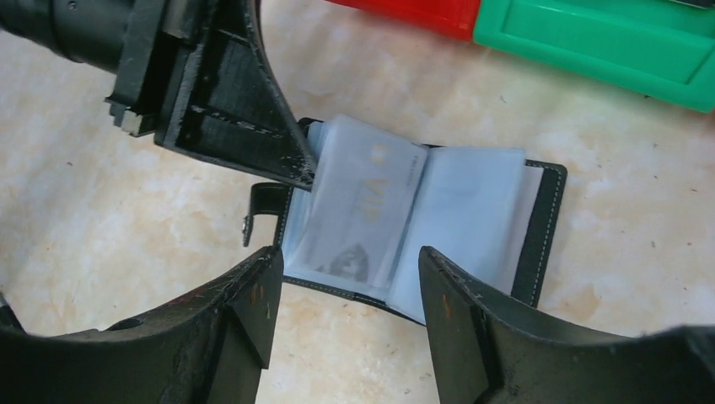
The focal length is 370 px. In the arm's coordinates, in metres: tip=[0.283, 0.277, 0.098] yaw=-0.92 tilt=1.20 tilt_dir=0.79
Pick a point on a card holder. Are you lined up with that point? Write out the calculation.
Card holder: at (271, 194)
Where the gripper would land if it went straight down: (389, 275)
Gap right in the image ≈ -0.063 m
Gap up in the image ≈ 0.046 m
Image right, in the arm's axes = (cos(yaw), sin(yaw)) = (cos(-0.92), sin(-0.92)) = (0.606, -0.796)
Image up, in the arm's axes = (-sin(yaw), cos(yaw)) = (0.796, 0.606)
Move = gap right × image right + gap up × image up = -0.063 × (0.606, -0.796) + 0.046 × (0.796, 0.606) = (-0.002, 0.078) m
Target = tip + move = (0.283, 0.277) + (-0.002, 0.078) = (0.281, 0.355) m
Length of the move = √((-0.002)² + 0.078²) = 0.078 m
Lined up (within 0.02 m)? 0.078 ≥ 0.02, so no
